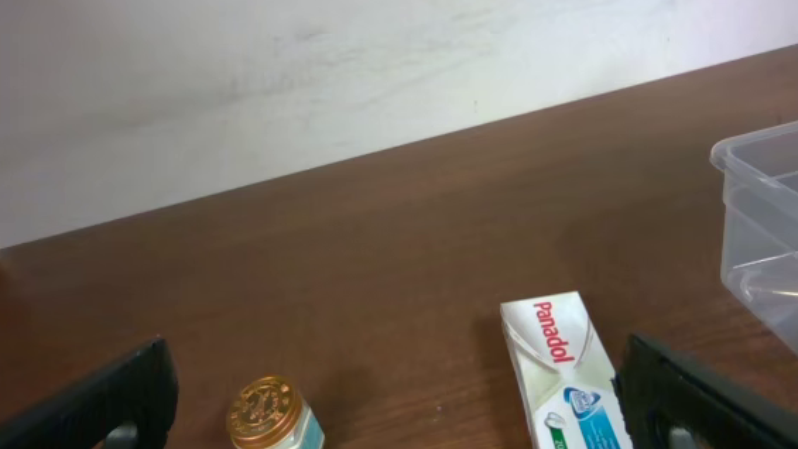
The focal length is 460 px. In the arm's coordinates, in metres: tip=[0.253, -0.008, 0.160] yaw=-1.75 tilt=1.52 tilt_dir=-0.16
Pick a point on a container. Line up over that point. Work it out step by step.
Container: pixel (784, 164)
Going straight down, the gripper lands: below the image
Offset right in the image ≈ 0.219 m
Offset up in the image ≈ 0.188 m
Image right, in the arm's axes = (cos(yaw), sin(yaw)) = (cos(-1.75), sin(-1.75)) = (-0.178, -0.984)
Image up, in the arm's axes = (-sin(yaw), cos(yaw)) = (0.984, -0.178)
Move = offset right * image right + offset up * image up = 0.219 * (-0.178, -0.984) + 0.188 * (0.984, -0.178) = (0.146, -0.249) m
Target = tip + move = (0.253, -0.008) + (0.146, -0.249) = (0.399, -0.257) m
Distance to move = sqrt(0.146^2 + (-0.249)^2) = 0.289 m
Lined up to begin with (within 0.02 m)? 0.289 >= 0.02, so no
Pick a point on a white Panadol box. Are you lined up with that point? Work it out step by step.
White Panadol box: pixel (561, 362)
Going straight down, the gripper lands: below the image
Offset right in the image ≈ 0.058 m
Offset up in the image ≈ 0.109 m
Image right, in the arm's axes = (cos(yaw), sin(yaw)) = (cos(-1.75), sin(-1.75)) = (-0.178, -0.984)
Image up, in the arm's axes = (-sin(yaw), cos(yaw)) = (0.984, -0.178)
Move = offset right * image right + offset up * image up = 0.058 * (-0.178, -0.984) + 0.109 * (0.984, -0.178) = (0.097, -0.076) m
Target = tip + move = (0.253, -0.008) + (0.097, -0.076) = (0.350, -0.084) m
Distance to move = sqrt(0.097^2 + (-0.076)^2) = 0.123 m
Lined up (within 0.02 m)? 0.123 >= 0.02, so no
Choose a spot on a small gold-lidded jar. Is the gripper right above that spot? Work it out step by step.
Small gold-lidded jar: pixel (273, 424)
Going straight down, the gripper lands: below the image
Offset right in the image ≈ -0.093 m
Offset up in the image ≈ 0.079 m
Image right, in the arm's axes = (cos(yaw), sin(yaw)) = (cos(-1.75), sin(-1.75)) = (-0.178, -0.984)
Image up, in the arm's axes = (-sin(yaw), cos(yaw)) = (0.984, -0.178)
Move = offset right * image right + offset up * image up = -0.093 * (-0.178, -0.984) + 0.079 * (0.984, -0.178) = (0.094, 0.077) m
Target = tip + move = (0.253, -0.008) + (0.094, 0.077) = (0.347, 0.069) m
Distance to move = sqrt(0.094^2 + 0.077^2) = 0.122 m
Lined up (within 0.02 m)? 0.122 >= 0.02, so no
